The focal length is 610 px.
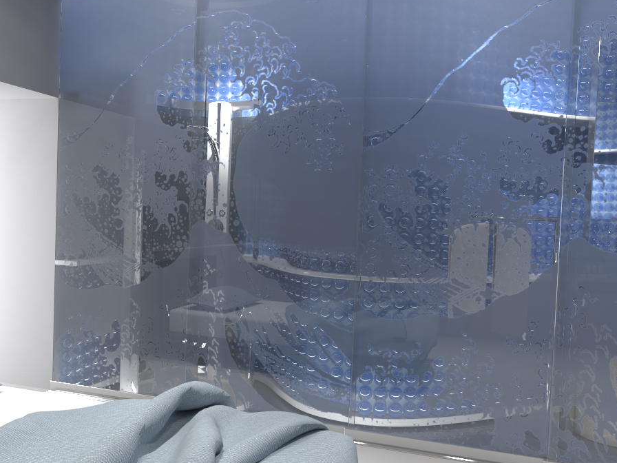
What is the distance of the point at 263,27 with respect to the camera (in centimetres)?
361

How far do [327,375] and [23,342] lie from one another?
87.5 inches

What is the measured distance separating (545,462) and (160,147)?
2840mm

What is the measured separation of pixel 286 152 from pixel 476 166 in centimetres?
108

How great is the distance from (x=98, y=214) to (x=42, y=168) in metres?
0.57

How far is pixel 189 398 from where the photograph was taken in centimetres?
239

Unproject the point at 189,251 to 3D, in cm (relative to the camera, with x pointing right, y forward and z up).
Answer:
(-74, 378, -12)

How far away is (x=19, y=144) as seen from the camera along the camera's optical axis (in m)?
4.21

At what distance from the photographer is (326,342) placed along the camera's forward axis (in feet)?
11.6

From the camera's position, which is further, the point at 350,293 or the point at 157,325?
the point at 157,325

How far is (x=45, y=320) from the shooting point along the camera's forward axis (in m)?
4.18

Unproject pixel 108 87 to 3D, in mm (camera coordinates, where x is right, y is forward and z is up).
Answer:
(-1304, 3960, 936)

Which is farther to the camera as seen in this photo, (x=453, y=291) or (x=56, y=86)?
(x=56, y=86)

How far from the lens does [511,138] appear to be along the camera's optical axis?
319cm

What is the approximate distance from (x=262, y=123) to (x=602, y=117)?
5.98ft

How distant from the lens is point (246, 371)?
369 cm

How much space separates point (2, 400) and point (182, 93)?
2.05 m

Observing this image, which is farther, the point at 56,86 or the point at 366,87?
the point at 56,86

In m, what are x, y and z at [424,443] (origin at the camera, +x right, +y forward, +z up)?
(0.63, 3.35, -1.16)

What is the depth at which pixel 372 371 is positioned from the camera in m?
3.43

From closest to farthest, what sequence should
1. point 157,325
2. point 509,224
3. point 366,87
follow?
point 509,224
point 366,87
point 157,325

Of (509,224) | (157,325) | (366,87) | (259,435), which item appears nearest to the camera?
(259,435)

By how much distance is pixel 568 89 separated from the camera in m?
3.08
